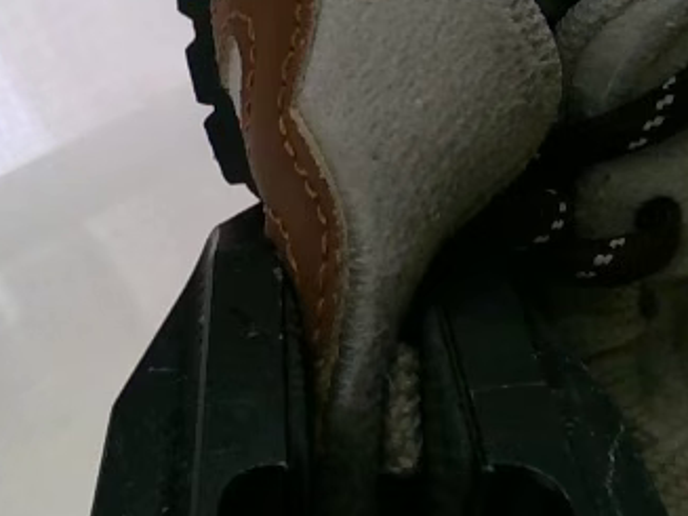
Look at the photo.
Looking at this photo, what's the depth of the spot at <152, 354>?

Roughly 0.069 m.

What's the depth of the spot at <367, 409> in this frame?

Roughly 0.069 m.

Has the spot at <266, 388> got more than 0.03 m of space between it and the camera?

Yes.

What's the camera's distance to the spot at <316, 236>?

Roughly 0.069 m.

